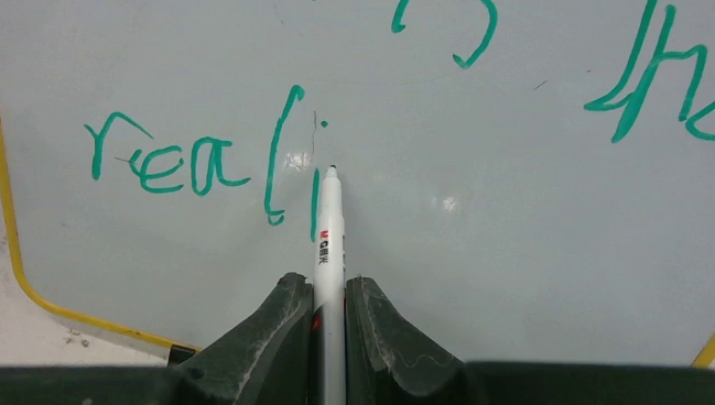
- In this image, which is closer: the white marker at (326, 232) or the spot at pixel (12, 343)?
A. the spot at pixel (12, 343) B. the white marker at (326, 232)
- B
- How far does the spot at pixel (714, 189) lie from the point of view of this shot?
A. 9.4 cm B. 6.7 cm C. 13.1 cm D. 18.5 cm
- D
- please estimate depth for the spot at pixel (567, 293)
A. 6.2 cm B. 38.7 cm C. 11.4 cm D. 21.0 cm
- D
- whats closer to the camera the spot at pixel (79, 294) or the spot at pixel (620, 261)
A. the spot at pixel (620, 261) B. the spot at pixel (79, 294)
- A
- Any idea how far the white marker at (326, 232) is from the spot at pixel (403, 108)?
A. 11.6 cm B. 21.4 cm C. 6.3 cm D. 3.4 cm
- C
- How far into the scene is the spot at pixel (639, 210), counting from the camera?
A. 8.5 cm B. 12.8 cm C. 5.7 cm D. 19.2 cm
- D
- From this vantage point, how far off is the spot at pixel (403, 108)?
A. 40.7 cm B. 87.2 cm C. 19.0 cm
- C
